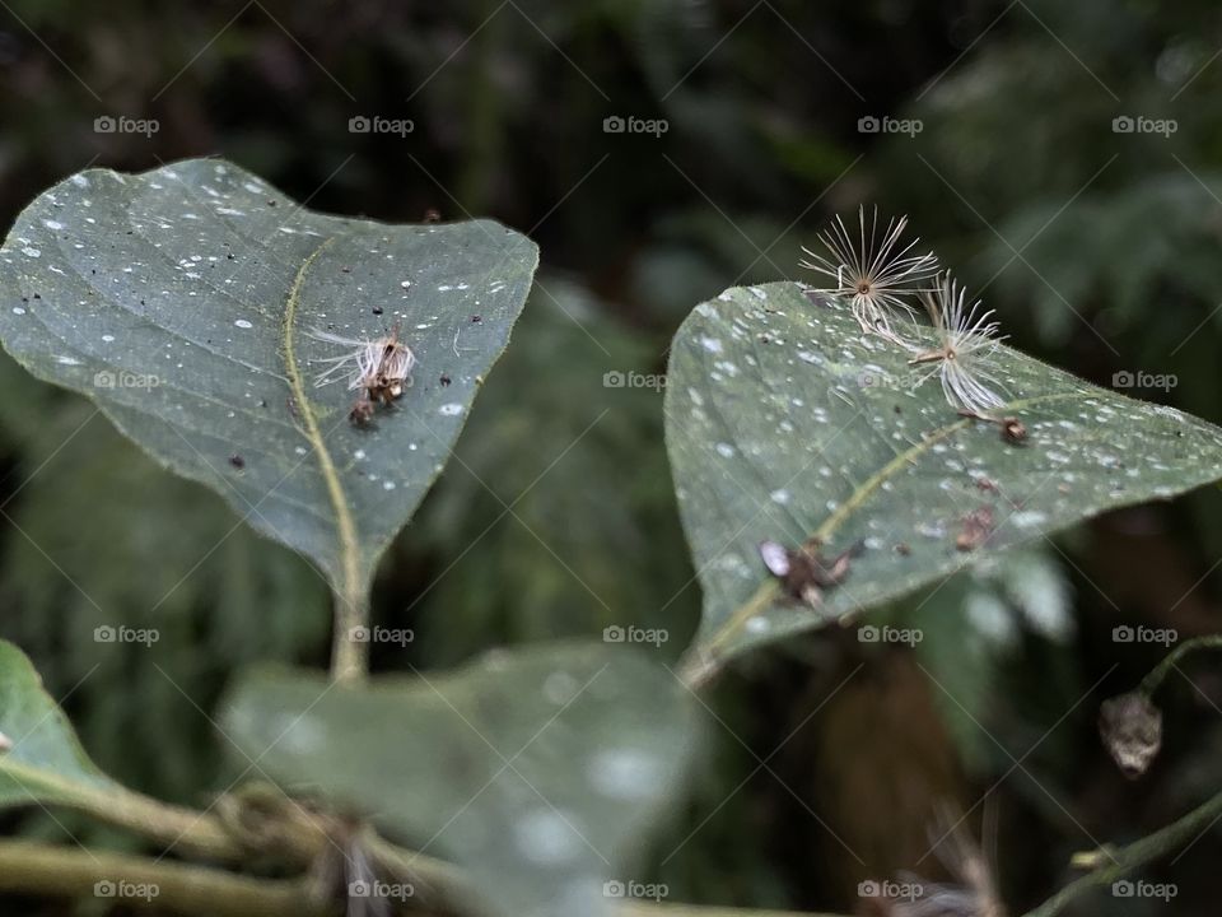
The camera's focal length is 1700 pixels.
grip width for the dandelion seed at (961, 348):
0.9 centimeters
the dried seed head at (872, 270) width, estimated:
1.1 centimeters
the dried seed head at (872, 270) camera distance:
19.0 centimeters
